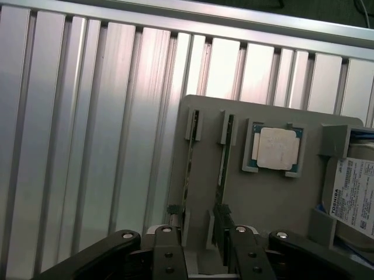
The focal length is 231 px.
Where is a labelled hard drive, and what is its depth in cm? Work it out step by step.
Location: (354, 199)
Opposite edges: (347, 150), (347, 243)
Size in the image = 243 − 150 = 93 px
Actual size ≈ 8.5 cm
Distance = focal length × actual size / size in the image = 231 × 8.5 / 93 = 21.1 cm
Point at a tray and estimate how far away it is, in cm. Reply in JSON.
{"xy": [274, 204], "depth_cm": 25.5}
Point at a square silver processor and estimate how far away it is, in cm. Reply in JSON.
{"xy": [274, 149], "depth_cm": 24.1}
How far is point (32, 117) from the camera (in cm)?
26.1
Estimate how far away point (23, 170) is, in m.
0.262
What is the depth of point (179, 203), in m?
0.256
